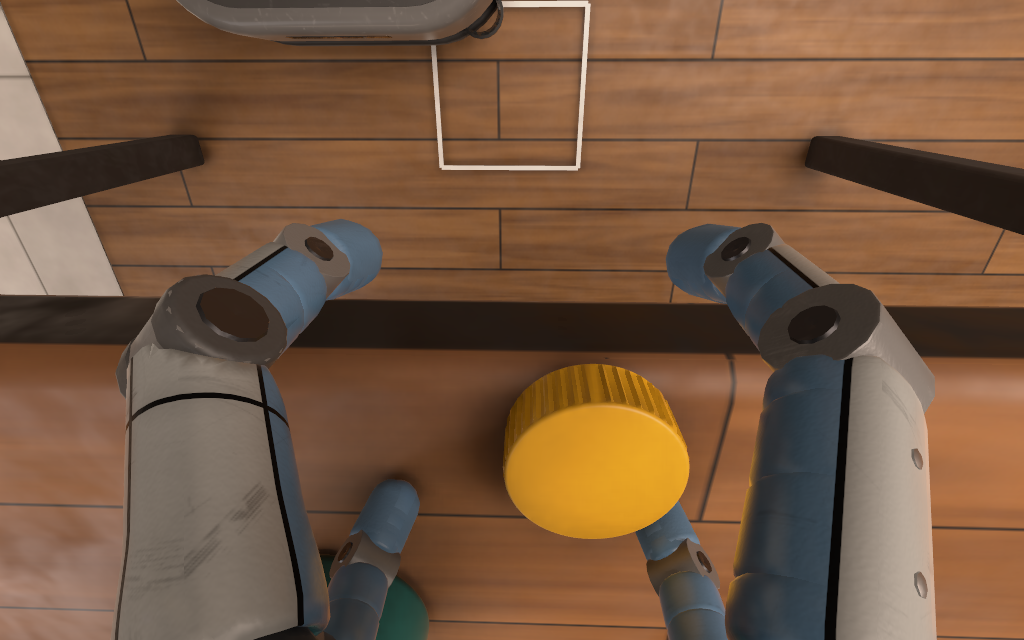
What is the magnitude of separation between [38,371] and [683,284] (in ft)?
0.59

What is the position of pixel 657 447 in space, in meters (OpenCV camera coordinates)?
(0.036, 0.031, 0.114)

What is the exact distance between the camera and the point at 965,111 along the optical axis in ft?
2.70

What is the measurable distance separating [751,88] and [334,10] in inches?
27.07

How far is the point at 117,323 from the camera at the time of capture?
14.7 cm

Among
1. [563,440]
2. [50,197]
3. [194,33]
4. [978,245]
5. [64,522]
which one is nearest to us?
[563,440]

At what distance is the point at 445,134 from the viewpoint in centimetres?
86.8

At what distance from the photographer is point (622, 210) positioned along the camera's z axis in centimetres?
92.3

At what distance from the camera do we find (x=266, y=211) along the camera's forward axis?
3.104 ft

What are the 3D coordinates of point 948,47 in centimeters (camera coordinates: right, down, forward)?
(73.5, -45.9, 78.0)

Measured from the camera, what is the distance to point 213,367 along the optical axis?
0.05 metres

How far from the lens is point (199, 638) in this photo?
0.04 meters

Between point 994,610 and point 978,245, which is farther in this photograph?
point 978,245

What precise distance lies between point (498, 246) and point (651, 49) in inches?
17.49

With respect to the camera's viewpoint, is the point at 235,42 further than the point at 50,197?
Yes

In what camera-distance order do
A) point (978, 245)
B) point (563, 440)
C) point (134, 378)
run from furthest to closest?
point (978, 245) > point (563, 440) > point (134, 378)

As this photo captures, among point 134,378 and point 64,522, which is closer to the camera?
point 134,378

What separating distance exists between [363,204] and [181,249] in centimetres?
41.9

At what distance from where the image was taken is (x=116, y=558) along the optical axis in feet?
0.56

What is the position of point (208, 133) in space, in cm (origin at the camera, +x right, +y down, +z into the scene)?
(-57.7, -35.4, 88.0)

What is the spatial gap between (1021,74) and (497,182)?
0.92m

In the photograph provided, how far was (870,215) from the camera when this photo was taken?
91.2 centimetres

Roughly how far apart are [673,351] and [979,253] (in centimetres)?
122.0
